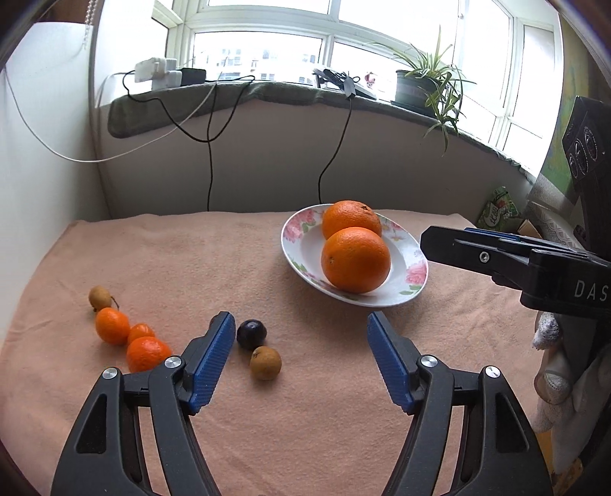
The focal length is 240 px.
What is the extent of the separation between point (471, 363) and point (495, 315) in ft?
0.358

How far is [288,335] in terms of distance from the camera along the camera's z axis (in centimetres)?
20.2

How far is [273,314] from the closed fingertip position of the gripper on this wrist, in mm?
93

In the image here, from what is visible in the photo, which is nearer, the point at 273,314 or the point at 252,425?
the point at 252,425

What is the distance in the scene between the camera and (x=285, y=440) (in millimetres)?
128

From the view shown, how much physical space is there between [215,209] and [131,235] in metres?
0.217

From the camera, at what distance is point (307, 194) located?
0.499 metres

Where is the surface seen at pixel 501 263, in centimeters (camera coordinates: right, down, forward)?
(8.4, 0.4, 7.2)

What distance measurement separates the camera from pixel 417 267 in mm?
255

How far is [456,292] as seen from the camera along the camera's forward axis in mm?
265

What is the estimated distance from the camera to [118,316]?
15.5 centimetres

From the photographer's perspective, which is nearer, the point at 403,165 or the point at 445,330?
the point at 445,330

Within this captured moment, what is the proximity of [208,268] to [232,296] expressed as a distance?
4.9 cm

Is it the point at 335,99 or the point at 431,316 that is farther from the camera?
the point at 335,99

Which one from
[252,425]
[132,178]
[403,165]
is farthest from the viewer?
[403,165]

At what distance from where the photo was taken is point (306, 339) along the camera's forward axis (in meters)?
0.200

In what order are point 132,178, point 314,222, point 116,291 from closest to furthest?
point 116,291 → point 314,222 → point 132,178

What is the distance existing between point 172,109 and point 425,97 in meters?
0.580

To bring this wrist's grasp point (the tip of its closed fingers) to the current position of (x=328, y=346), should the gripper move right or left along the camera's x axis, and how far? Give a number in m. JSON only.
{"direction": "right", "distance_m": 0.024}

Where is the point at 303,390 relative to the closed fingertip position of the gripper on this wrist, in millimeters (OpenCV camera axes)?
(2, 72, 30)

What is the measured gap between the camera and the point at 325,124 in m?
0.413

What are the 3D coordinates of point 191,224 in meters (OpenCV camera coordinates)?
(-0.153, -0.041, 0.302)

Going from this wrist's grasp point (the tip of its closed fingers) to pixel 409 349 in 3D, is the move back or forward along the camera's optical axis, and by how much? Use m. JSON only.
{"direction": "back", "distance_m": 0.051}

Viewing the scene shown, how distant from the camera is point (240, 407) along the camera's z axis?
144 mm

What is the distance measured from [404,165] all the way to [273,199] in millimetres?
330

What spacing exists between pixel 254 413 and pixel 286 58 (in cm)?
132.0

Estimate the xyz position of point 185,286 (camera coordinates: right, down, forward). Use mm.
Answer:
(-122, 34, 225)
